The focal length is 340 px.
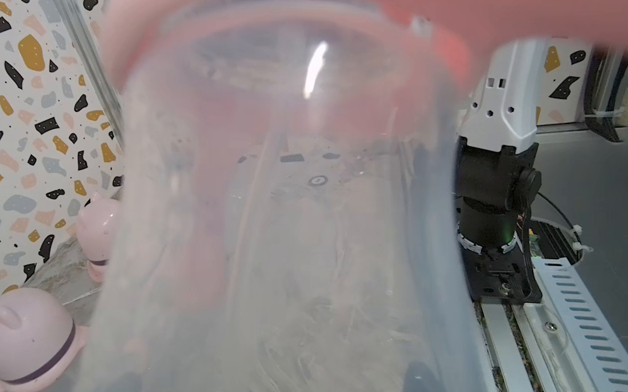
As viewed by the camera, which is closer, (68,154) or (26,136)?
(26,136)

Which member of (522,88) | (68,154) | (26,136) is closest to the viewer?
(522,88)

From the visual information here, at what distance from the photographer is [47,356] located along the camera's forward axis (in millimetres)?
256

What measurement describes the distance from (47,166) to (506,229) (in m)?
0.811

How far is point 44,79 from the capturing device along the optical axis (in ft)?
2.032

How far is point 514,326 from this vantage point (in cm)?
41.8

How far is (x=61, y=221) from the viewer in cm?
65.6

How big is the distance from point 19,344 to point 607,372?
530mm

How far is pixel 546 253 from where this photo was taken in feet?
1.616

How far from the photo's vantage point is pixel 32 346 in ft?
0.807

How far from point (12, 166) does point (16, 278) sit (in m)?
0.200

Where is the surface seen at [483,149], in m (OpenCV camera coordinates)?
(0.181, -0.049, 0.398)

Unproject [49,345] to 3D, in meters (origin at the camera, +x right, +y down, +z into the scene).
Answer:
(-0.227, 0.120, 0.258)

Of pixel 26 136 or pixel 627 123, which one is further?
pixel 627 123

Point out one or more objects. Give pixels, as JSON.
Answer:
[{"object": "bottle", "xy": [283, 240]}]

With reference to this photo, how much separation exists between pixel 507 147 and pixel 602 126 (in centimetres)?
44.7

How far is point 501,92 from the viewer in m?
0.367

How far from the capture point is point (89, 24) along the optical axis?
27.35 inches
